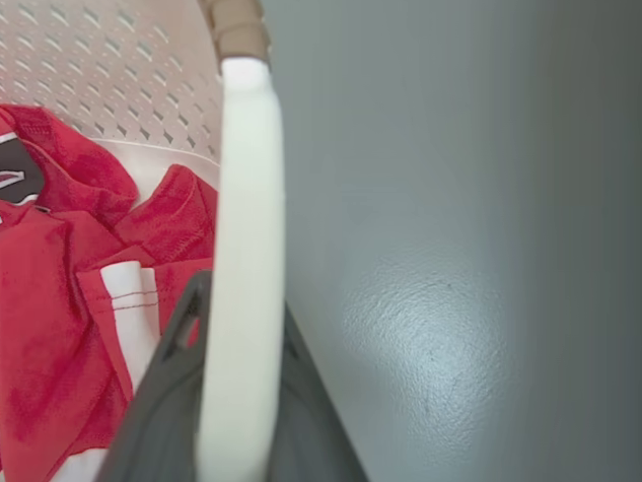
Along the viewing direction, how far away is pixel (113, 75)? 0.191 meters
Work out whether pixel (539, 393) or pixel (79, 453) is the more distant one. pixel (539, 393)
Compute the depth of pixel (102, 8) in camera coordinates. 0.154 meters
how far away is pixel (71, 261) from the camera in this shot 0.195 meters
